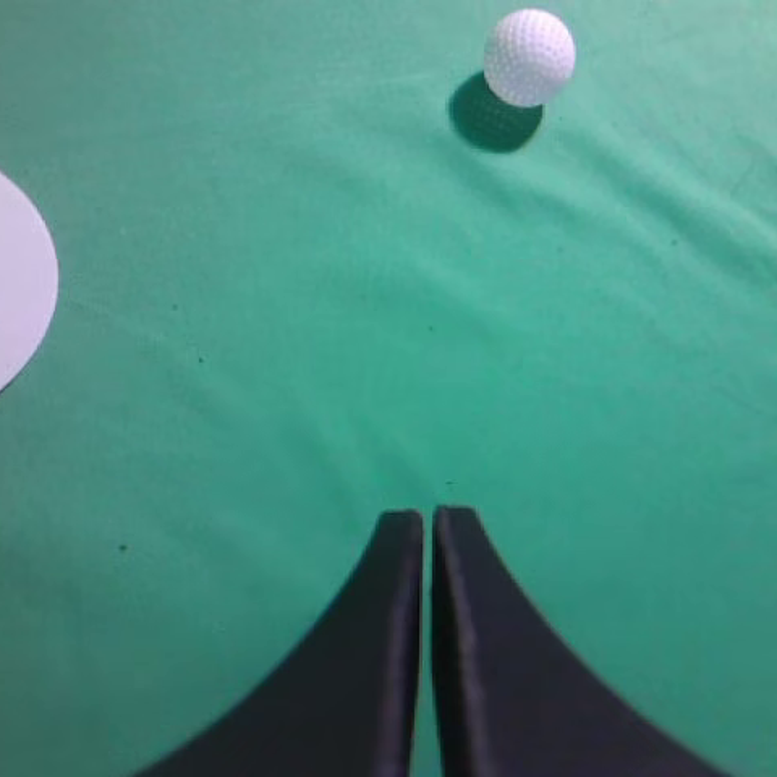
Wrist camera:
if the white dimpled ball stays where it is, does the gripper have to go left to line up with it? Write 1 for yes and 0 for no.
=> 0
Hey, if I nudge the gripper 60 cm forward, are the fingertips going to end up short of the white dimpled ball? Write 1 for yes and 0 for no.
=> 0
